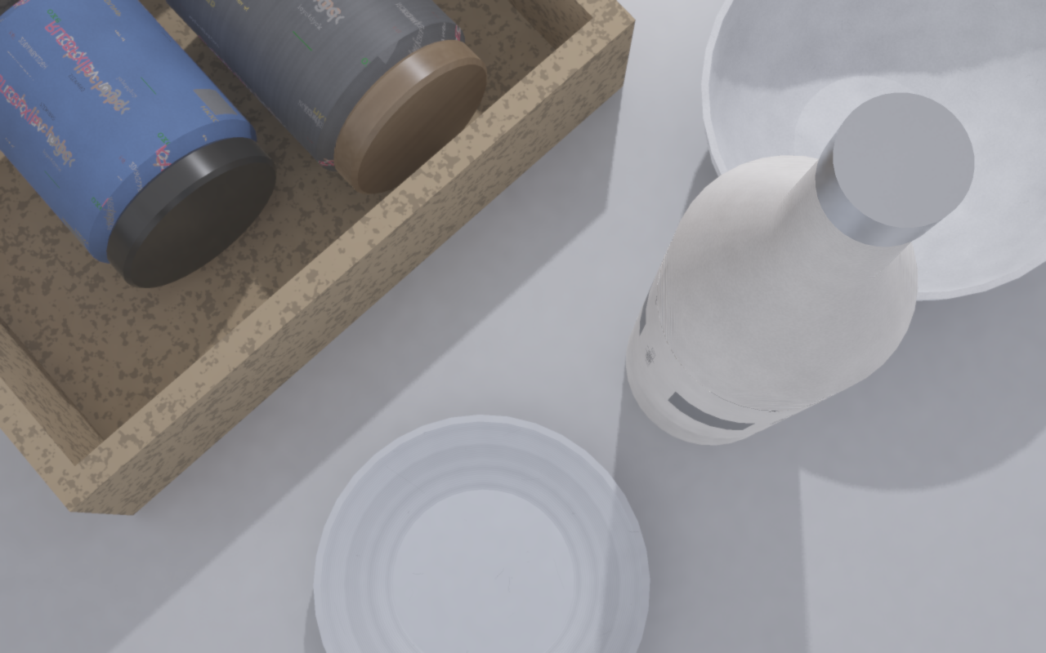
Pick the nearer of the jar at (127, 137) and point (230, 290).
The jar at (127, 137) sits closer.

Measure how far the bottle at (796, 273) and the bowl at (882, 46) are from each other.
Close to 29.7 centimetres.

Find which of the bottle at (796, 273) and the plate at (481, 548) lies farther from the camera.
The plate is more distant.

The jar at (127, 137) to the plate at (481, 548), how far?
22.8 centimetres or so.

Report the depth value at the bowl at (882, 46).
57.3 centimetres from the camera.

